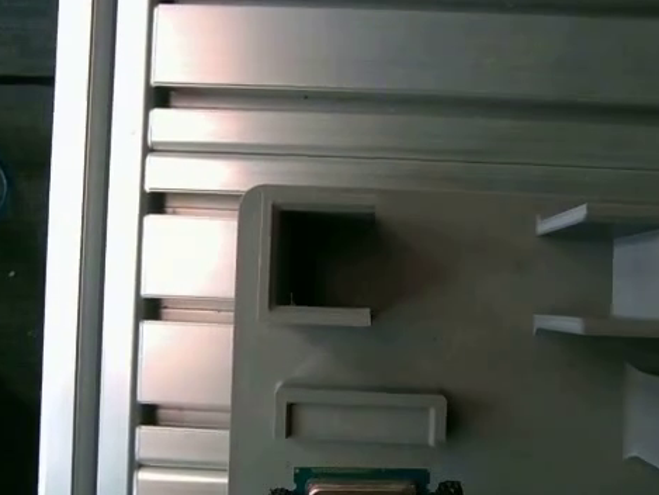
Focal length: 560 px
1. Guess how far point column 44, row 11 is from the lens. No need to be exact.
113 centimeters
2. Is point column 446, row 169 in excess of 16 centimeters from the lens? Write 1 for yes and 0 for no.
1
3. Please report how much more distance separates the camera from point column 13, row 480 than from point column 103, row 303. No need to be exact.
84 centimeters
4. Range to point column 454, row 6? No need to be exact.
22 centimeters
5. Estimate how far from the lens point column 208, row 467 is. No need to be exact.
21 centimeters
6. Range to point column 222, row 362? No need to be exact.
21 centimeters
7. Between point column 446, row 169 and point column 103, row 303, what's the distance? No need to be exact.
14 centimeters
